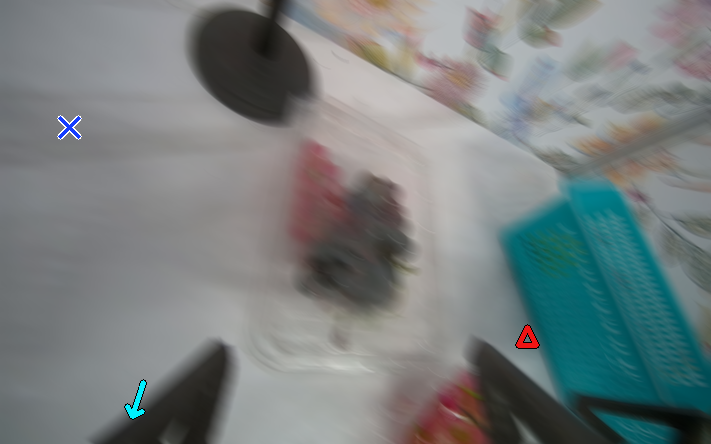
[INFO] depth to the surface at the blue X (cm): 15.4
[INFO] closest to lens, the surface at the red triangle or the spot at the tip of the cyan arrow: spot at the tip of the cyan arrow
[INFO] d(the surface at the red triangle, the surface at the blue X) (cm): 49.0
